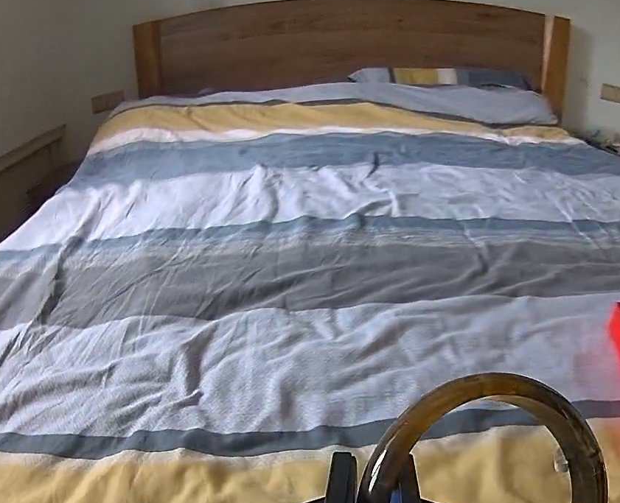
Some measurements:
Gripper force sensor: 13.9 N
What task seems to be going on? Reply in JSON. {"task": "unclear, possibly handling a brown ring-shaped object over a bed"}
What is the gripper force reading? 13.9 N
Compute the depth of pixel (145,370) in camera coordinates. Answer in a sentence. Pixel (145,370) lies at roughly 0.43 metres from the camera.
Distance between pixel (157,42) and pixel (145,370) please
Answer in a sentence. In the real scene, pixel (157,42) and pixel (145,370) are separated by 1.77 metres, point to point.
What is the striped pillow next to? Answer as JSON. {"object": "striped pillow", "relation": "next to", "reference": "wooden headboard"}
Who's farther from the camera here, the wooden headboard @ (348,40) or pixel (231,237)? Answer in a sentence. Of the wooden headboard @ (348,40) and pixel (231,237), the one farther from the camera is the wooden headboard @ (348,40).
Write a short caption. A view over a made bed with striped covers, with a curved brown object in the foreground.
Tell me the distance from the viewpoint to pixel (464,233). Answer in a sentence. The camera is separated from pixel (464,233) by 0.69 metres.
